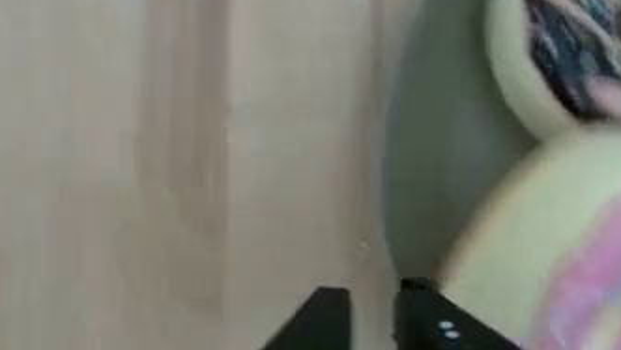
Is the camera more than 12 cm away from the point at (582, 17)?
Yes.
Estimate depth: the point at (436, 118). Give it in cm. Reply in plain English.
Its depth is about 18.8 cm.
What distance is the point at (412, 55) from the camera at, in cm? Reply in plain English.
That's 18.9 cm.
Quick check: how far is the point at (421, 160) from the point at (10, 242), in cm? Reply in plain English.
roughly 12.7 cm
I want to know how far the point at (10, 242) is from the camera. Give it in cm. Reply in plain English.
That's 18.1 cm.
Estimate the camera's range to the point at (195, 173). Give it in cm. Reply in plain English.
18.5 cm.
